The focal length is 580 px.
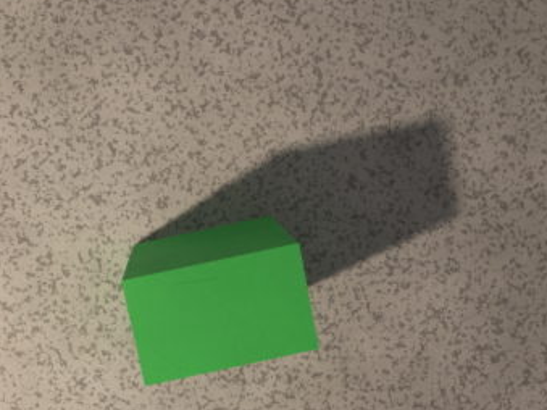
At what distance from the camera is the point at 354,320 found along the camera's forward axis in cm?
32.6

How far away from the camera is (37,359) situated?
30.0cm

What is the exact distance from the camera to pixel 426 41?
0.312 meters

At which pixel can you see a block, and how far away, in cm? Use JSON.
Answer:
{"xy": [218, 299], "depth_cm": 23.9}

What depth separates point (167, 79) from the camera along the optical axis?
292mm

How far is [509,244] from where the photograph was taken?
0.335 m

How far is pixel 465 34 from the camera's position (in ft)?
1.033

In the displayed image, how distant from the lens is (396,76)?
0.312 m

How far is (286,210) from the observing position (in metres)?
0.312
